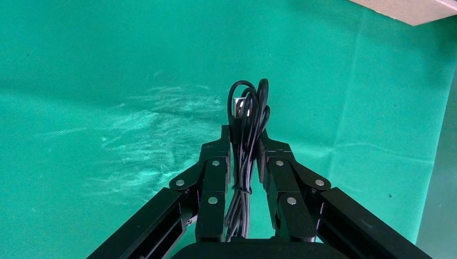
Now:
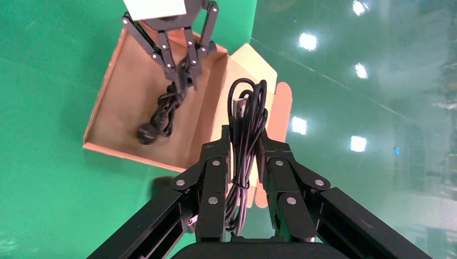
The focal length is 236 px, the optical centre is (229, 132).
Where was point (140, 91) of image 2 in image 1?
out of view
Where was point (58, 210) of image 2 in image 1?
[262, 64]
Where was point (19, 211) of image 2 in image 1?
[220, 60]
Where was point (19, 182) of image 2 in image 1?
[216, 19]
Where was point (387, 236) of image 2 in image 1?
on the gripper
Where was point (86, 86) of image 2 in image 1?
out of view
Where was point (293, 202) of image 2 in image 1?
on the gripper
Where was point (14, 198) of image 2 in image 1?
[213, 42]
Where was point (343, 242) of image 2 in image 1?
on the gripper
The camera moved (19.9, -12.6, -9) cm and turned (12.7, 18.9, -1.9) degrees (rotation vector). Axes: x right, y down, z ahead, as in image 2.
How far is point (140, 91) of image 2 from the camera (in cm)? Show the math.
Same point in image 1: out of view, so can't triangulate
Depth ≈ 40.0 cm
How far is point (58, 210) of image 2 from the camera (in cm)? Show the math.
Same point in image 1: (262, 64)
Lens distortion: small
Without the rotation = (262, 64) rotated by (-12.7, -18.9, 1.9) degrees = (185, 118)
Shift in x = 185 - 58 = 127 px
Pixels from centre = 185 - 229 = -44 px
Depth = (focal length · move right - pixels from centre · move ahead) / shift = (236 · 19.9 - (-44) · (-9)) / 127 = (4696.4 - 396) / 127 = 4300.4 / 127 = 33.9 cm
